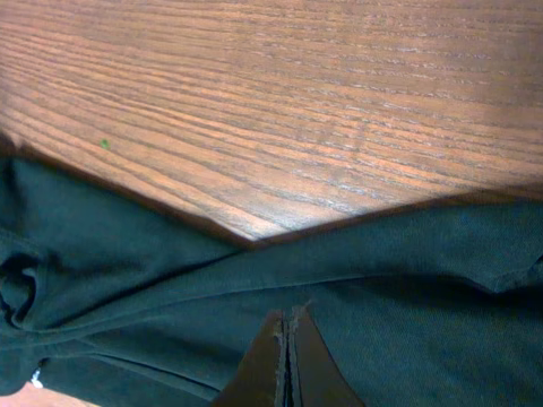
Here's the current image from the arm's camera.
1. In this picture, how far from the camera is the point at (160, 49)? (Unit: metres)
~0.274 m.
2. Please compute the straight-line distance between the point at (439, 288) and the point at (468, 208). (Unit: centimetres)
~4.9 cm.
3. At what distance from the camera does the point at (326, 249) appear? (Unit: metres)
~0.231 m.
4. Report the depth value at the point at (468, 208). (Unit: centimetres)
~19.7 cm.
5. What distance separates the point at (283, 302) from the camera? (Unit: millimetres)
~243 mm.
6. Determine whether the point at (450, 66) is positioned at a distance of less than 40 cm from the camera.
Yes.
